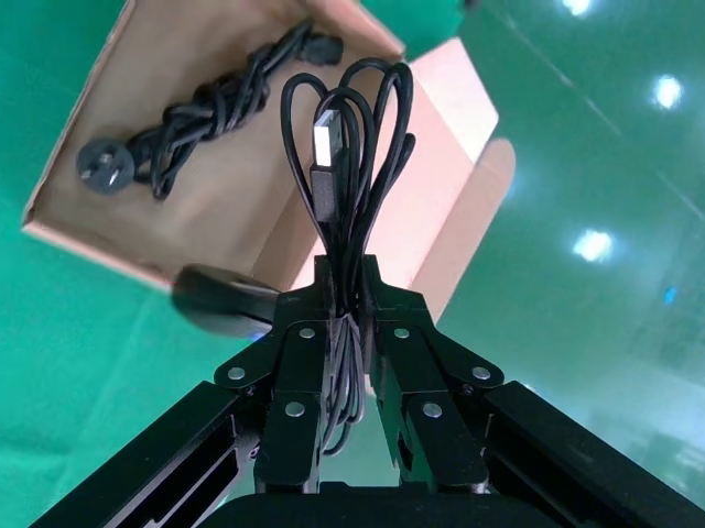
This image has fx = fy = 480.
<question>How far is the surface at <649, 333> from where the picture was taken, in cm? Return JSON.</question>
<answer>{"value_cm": 86.6}</answer>
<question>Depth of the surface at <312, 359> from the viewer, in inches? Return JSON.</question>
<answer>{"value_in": 4.1}</answer>
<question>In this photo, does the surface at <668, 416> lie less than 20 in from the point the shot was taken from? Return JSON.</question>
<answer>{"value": false}</answer>
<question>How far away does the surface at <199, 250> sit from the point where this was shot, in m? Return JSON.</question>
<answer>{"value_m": 0.389}</answer>
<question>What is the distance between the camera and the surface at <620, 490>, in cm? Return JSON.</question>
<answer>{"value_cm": 7.5}</answer>
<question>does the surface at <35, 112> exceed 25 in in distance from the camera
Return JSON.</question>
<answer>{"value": false}</answer>
